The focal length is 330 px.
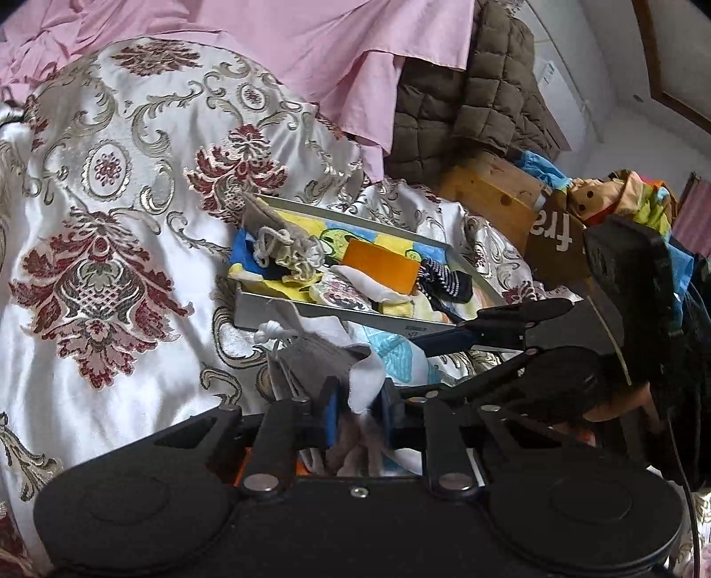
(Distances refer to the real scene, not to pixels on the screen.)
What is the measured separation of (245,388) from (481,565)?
0.696ft

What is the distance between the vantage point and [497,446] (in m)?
0.069

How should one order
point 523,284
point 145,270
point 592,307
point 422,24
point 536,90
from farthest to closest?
point 536,90 > point 422,24 > point 523,284 > point 145,270 > point 592,307

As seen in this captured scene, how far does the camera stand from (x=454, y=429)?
0.081 metres

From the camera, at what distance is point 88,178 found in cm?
25.5

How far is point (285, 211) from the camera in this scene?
47.0 centimetres

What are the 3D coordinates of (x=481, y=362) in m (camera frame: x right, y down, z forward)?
(0.140, 0.065, 0.363)

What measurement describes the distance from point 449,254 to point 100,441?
1.850 feet

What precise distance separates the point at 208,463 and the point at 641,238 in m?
0.188

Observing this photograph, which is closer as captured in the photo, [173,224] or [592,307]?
[592,307]

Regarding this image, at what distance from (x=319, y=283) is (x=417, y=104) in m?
0.657

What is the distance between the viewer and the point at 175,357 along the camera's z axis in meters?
0.205

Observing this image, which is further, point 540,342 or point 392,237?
point 392,237

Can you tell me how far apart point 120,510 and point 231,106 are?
555 mm

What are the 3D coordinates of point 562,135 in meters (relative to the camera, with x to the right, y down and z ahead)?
(1.244, -1.049, 1.568)

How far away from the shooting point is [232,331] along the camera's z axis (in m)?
0.266

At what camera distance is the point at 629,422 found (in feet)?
0.512

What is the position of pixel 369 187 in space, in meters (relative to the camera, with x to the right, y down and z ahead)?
(0.018, -0.227, 0.608)

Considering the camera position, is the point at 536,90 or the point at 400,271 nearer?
the point at 400,271

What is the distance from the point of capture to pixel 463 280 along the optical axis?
41.6cm

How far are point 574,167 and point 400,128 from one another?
7.618 ft

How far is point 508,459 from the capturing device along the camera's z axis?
6.3 cm

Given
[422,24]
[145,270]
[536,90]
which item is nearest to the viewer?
[145,270]
